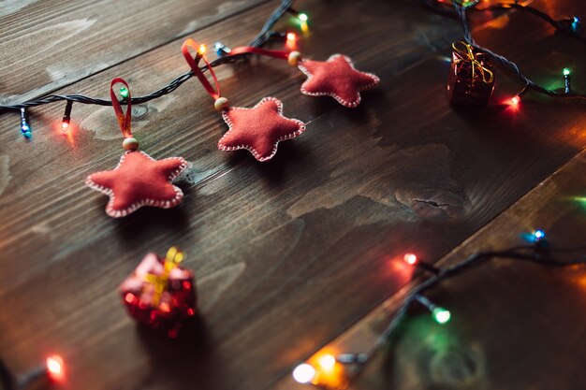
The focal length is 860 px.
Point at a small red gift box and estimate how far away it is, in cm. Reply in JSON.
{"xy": [160, 293], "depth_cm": 44.4}
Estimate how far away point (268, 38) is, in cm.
61.0
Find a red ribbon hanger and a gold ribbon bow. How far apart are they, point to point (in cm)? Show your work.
Red ribbon hanger: pixel (197, 70), depth ~ 56.0 cm
Gold ribbon bow: pixel (164, 277), depth ~ 44.6 cm
Difference in the image plane ~ 12.4 cm
Depth difference = 56.0 - 44.6 = 11.4 cm
Total distance = sqrt(difference in the image plane**2 + depth difference**2) = sqrt(12.4**2 + 11.4**2) = 16.8 cm
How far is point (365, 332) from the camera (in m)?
0.465
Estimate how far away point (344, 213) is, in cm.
51.2
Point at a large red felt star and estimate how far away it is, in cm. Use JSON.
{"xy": [139, 183], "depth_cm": 50.4}
